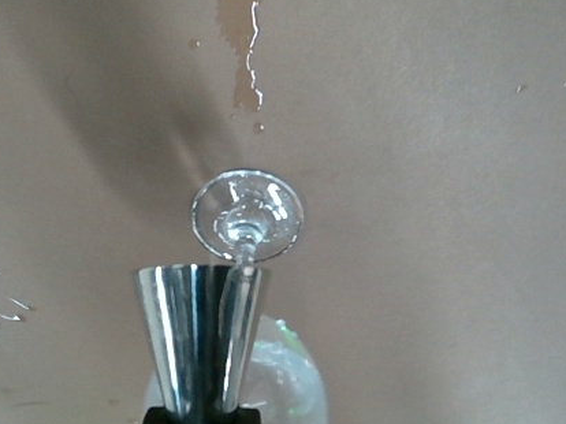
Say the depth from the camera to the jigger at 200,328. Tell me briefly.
About 0.14m from the camera.

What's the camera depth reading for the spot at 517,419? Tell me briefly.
Close to 0.46m.

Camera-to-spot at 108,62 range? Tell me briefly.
About 0.27m.

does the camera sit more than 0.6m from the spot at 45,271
No.

